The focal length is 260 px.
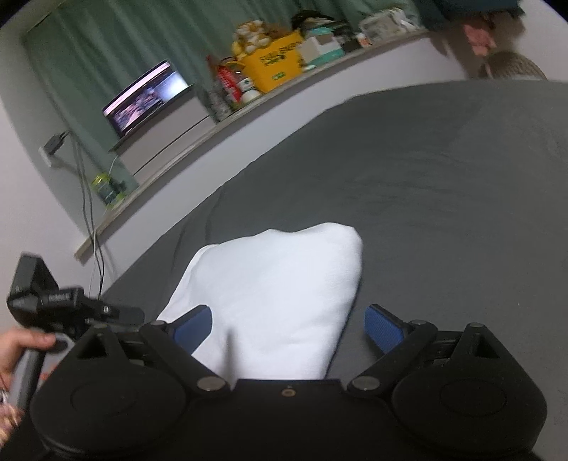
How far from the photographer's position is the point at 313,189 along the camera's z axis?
0.392 m

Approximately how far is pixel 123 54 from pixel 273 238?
1360 mm

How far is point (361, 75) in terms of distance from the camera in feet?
2.676

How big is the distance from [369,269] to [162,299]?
0.338 meters

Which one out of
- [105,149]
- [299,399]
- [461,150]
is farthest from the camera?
[105,149]

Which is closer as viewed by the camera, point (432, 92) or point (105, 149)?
point (432, 92)

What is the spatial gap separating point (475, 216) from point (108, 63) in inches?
57.56

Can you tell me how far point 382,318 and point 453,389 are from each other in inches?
2.59

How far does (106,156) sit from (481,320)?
139.3cm

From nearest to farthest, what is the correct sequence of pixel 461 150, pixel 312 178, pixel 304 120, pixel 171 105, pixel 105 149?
pixel 461 150 → pixel 312 178 → pixel 171 105 → pixel 304 120 → pixel 105 149

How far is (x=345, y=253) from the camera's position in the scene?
177mm

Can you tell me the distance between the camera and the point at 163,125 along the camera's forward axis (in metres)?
0.604

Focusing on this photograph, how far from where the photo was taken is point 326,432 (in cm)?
4.2

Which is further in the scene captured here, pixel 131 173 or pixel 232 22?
pixel 232 22

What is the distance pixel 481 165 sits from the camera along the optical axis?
0.733 ft

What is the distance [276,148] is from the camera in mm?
733

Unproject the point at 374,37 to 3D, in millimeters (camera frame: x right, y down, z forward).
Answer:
(438, -1066, 979)

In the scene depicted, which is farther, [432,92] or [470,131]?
[432,92]

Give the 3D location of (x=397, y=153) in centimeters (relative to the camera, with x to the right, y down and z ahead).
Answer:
(15.6, -13.5, 34.1)

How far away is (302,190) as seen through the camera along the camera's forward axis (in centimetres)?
41.0

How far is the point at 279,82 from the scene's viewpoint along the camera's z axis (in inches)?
41.38

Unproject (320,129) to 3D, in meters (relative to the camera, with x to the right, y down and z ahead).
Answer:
(0.084, -0.307, 0.642)

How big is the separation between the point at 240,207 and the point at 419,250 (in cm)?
37.3
